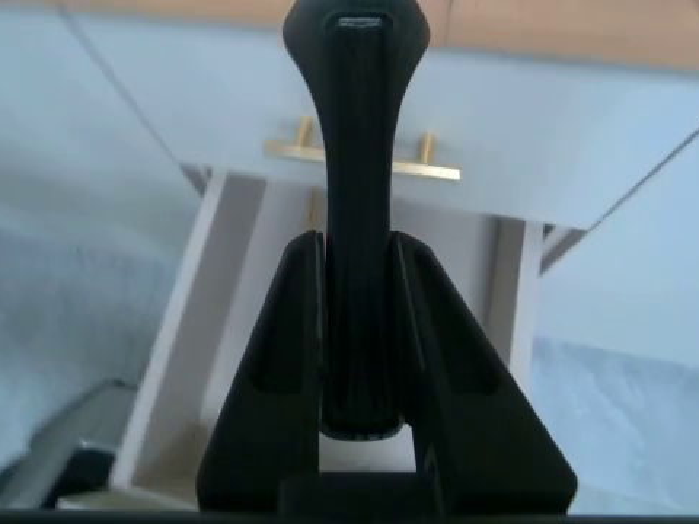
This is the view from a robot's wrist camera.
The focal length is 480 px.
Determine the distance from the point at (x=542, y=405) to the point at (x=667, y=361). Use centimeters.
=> roughly 23.3 cm
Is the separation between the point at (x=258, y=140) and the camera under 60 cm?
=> yes
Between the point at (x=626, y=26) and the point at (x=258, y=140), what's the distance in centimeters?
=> roughly 27.2 cm
